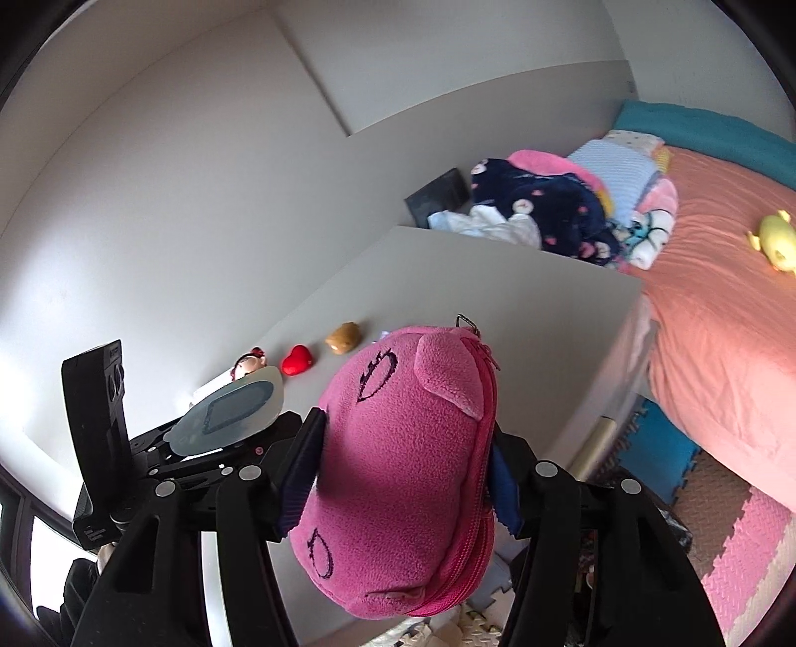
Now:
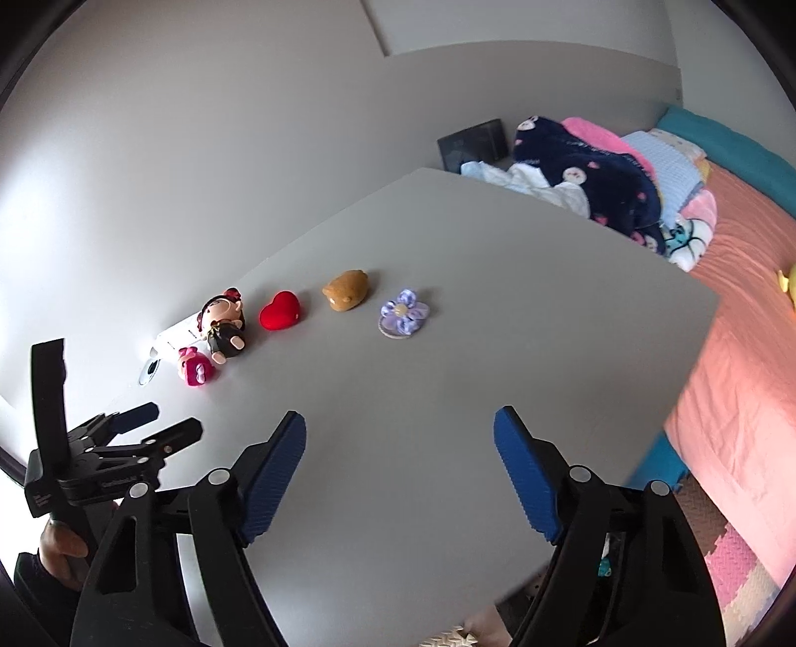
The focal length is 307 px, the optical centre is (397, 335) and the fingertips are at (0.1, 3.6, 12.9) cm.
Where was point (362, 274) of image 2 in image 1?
[354, 325]
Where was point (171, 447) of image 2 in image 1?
[224, 464]
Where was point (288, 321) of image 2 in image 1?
[304, 366]
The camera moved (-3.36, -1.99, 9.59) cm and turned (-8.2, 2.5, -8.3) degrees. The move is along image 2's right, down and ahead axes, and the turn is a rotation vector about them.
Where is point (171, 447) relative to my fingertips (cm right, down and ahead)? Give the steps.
In image 1: (224, 464)
Lens distortion: too large to triangulate
Depth by eye: about 15.5 cm
Right of the camera: about -15.3 cm
Down from the camera: about 7.6 cm
Offset = (right, down, depth) - fingertips = (-15.3, 7.6, 15.5) - (0.1, 3.6, 12.9) = (-15.4, 4.0, 2.6) cm
Would closing now pinch that exact spot? no
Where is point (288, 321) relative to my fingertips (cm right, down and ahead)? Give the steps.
In image 1: (304, 366)
Lens distortion: too large to triangulate
Depth by eye: about 29.8 cm
Right of the camera: about -11.1 cm
Down from the camera: about -1.4 cm
Offset = (right, down, depth) - fingertips = (-11.1, -1.4, 29.8) - (0.1, 3.6, 12.9) = (-11.2, -5.0, 16.9) cm
Would closing now pinch that exact spot? no
